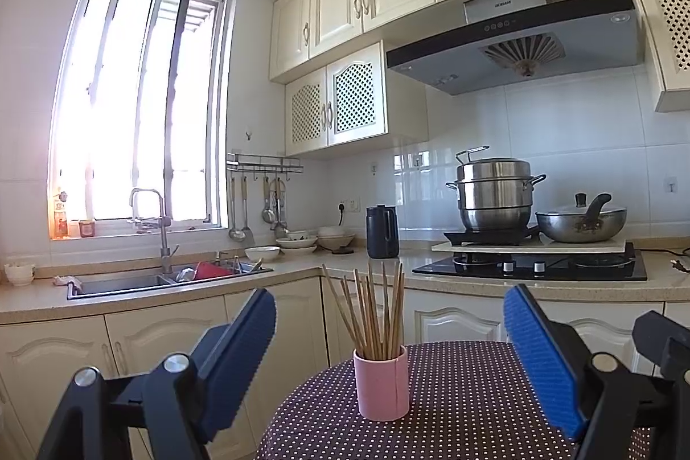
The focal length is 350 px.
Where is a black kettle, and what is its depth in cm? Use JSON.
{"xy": [382, 231], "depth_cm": 152.6}
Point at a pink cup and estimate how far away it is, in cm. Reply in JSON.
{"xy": [382, 382], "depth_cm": 46.1}
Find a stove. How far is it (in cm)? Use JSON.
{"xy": [528, 265], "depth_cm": 103.9}
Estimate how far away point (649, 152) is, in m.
1.088
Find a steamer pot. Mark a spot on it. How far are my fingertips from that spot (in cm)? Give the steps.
Where the fingertips would meet: at (387, 290), depth ≈ 13.1 cm
Steamer pot: at (493, 196), depth ≈ 115.7 cm
Ahead = object depth − fingertip depth = 115.7 − 13.1 = 102.6 cm
Right of the fingertips ≈ 35.8 cm
Down from the fingertips ≈ -4.4 cm
Distance = √(ahead² + right² + down²) = √(102.6² + 35.8² + (-4.4)²) = 108.8 cm
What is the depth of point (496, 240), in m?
1.134
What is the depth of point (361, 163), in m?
2.027
